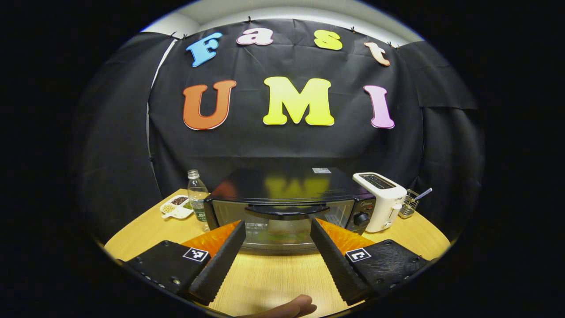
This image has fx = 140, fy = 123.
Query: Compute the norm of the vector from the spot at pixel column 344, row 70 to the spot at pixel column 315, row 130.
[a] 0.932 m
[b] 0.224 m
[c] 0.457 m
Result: [c] 0.457 m
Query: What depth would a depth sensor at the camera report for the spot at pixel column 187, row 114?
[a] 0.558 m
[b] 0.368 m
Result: [a] 0.558 m
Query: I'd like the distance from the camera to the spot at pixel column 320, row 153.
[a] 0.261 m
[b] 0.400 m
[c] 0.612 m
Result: [c] 0.612 m
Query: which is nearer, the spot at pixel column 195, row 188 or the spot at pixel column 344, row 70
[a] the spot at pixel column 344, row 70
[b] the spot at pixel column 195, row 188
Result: [b] the spot at pixel column 195, row 188
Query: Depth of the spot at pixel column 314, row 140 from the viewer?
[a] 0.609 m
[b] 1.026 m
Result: [a] 0.609 m
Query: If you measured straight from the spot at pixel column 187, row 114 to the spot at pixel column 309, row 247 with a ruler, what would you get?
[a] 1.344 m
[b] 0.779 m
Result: [b] 0.779 m
